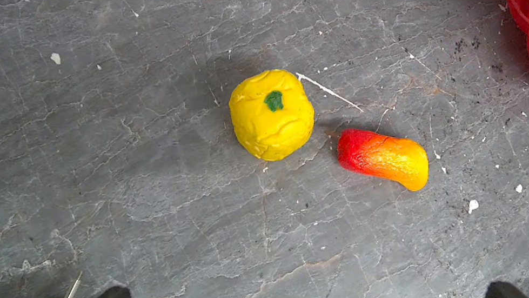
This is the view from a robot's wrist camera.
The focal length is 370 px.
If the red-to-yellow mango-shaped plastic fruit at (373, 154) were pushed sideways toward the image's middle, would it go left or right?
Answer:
left
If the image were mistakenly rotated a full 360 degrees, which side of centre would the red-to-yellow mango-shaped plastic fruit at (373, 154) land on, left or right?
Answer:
right
